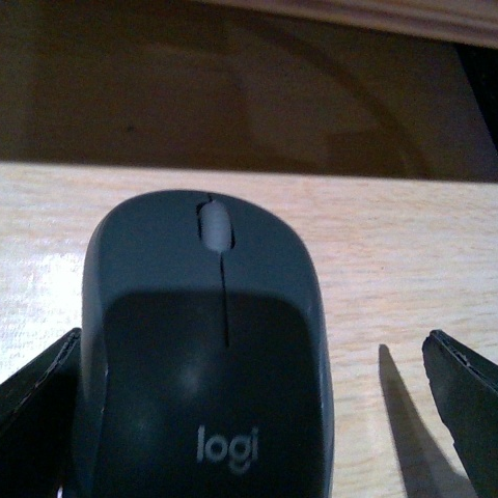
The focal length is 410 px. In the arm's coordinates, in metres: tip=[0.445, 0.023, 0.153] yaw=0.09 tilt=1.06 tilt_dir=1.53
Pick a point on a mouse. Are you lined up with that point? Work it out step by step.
Mouse: at (202, 363)
Spot straight below the gripper: (250, 346)
Error right in the picture ≈ -0.016 m
Error up in the picture ≈ -0.011 m
Picture right, in the arm's axes = (cos(yaw), sin(yaw)) = (cos(0.09), sin(0.09)) = (0.996, 0.090)
Picture up, in the arm's axes = (-sin(yaw), cos(yaw)) = (-0.090, 0.996)
Move = error right * picture right + error up * picture up = -0.016 * (0.996, 0.090) + (-0.011) * (-0.090, 0.996) = (-0.015, -0.012) m
Target = tip + move = (0.445, 0.023) + (-0.015, -0.012) = (0.430, 0.011) m
Length of the move = sqrt((-0.015)^2 + (-0.012)^2) = 0.019 m
Lined up (within 0.02 m)? 0.019 < 0.02, so yes
